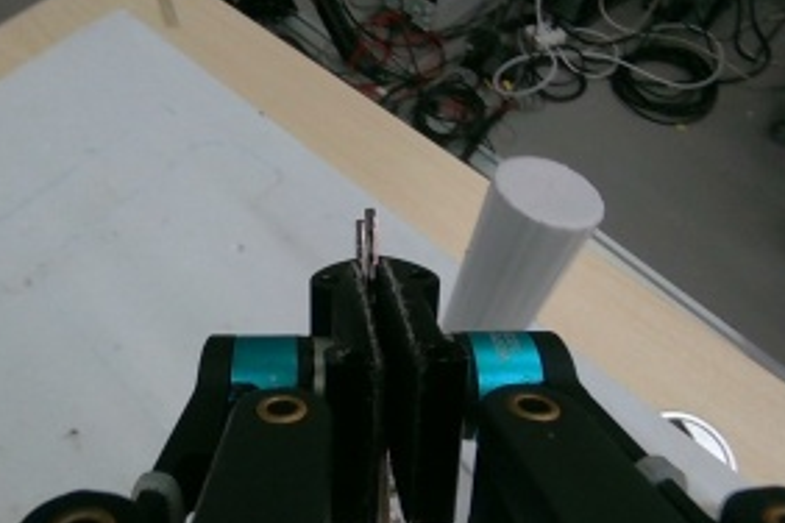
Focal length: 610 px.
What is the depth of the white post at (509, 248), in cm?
11.6
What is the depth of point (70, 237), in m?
0.426
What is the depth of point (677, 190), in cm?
118.9
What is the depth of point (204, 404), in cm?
8.2
